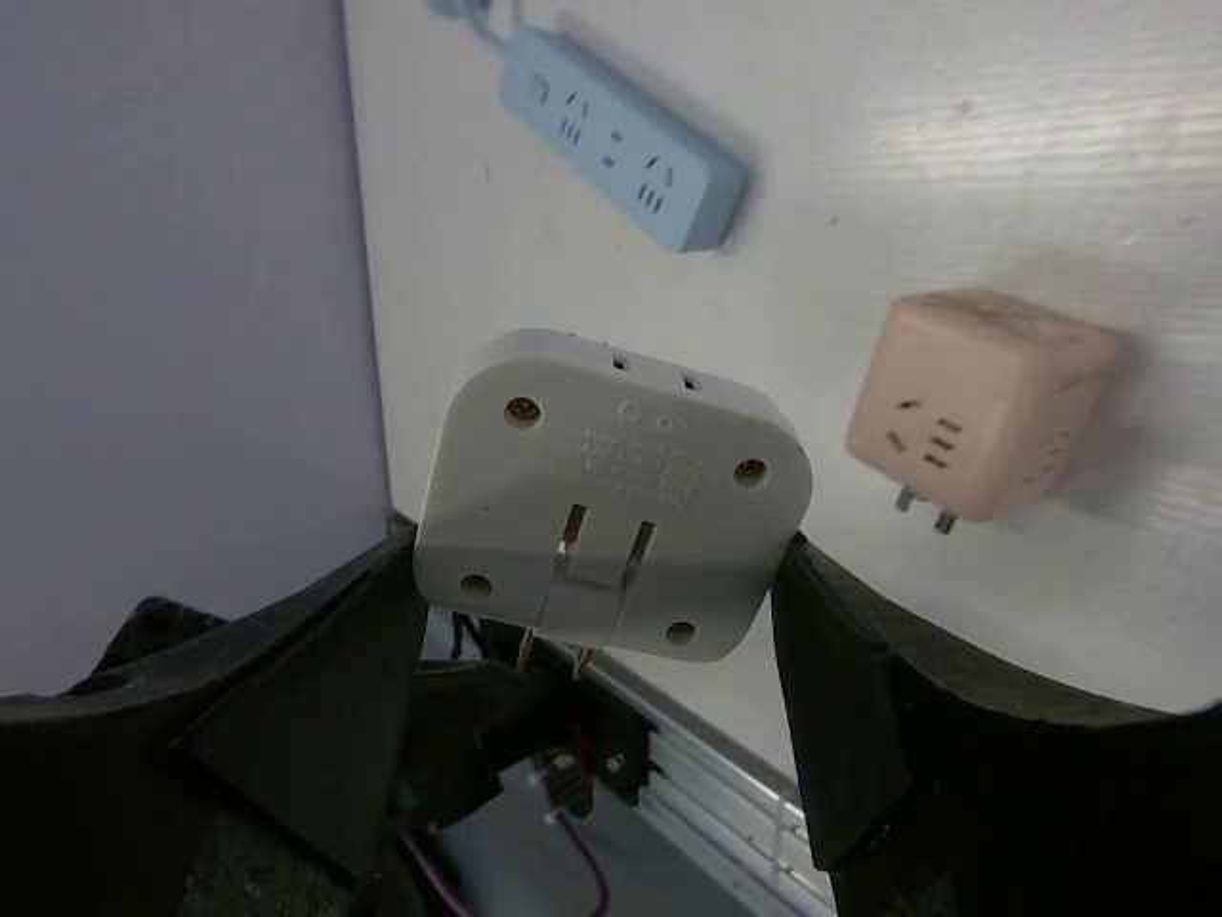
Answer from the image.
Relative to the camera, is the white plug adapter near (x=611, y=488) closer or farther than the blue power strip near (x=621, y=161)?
Closer
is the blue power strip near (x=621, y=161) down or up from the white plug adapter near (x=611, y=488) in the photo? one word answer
Up
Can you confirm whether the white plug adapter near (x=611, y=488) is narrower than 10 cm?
Yes
